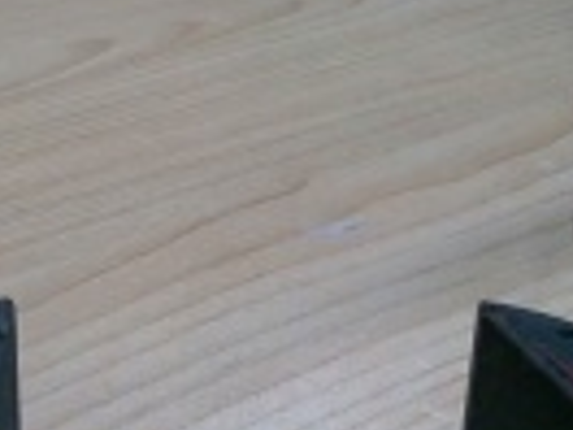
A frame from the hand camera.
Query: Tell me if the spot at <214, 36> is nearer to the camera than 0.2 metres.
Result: no
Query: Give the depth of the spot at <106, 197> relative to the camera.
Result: 0.230 metres
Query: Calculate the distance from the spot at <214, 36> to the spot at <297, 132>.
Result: 0.064 metres
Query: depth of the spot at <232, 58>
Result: 0.308 metres
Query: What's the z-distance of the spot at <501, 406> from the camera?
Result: 0.094 metres
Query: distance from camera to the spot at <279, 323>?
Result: 0.202 metres
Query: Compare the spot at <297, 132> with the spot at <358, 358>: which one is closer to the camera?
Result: the spot at <358, 358>
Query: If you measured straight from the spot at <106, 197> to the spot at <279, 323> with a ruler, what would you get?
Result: 0.058 metres
